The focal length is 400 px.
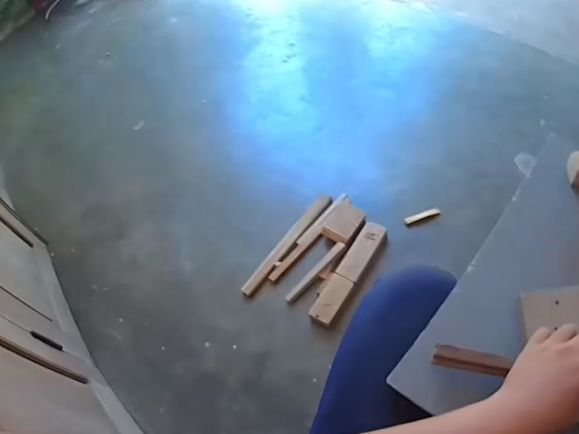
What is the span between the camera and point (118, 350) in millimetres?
995

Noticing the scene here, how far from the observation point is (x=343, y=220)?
1050mm

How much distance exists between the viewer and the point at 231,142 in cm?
135.6

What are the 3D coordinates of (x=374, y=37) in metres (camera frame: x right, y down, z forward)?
(0.351, -0.789, 1.611)

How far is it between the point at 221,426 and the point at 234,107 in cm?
109.2

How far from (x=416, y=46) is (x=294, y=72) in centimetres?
53.1

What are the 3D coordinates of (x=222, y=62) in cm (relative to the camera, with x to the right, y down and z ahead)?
(-31.3, -67.8, 167.7)

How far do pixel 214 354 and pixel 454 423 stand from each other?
76.1cm

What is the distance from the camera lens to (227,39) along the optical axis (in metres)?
1.802

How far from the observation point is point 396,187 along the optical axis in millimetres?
1120

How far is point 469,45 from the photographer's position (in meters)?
1.516

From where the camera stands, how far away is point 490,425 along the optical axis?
0.880 feet

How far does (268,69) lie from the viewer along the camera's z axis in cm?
158.2

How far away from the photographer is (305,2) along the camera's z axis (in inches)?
77.93

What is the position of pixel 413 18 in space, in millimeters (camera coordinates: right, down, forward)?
(575, -969, 1713)
